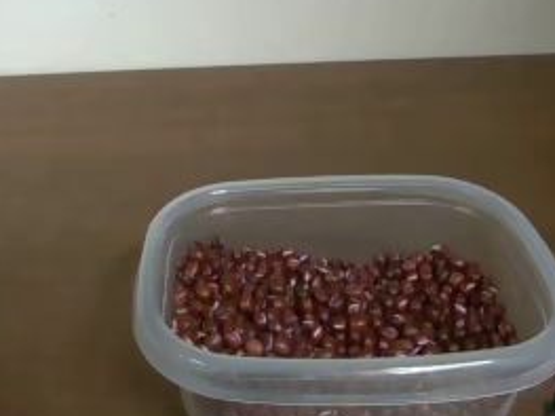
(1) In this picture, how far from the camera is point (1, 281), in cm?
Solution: 37.5 cm
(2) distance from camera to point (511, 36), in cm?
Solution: 63.1 cm
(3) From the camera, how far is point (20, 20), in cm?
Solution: 57.9 cm
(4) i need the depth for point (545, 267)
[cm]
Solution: 27.3 cm
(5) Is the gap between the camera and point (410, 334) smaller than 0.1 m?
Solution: no
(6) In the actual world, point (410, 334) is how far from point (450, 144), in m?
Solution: 0.261 m
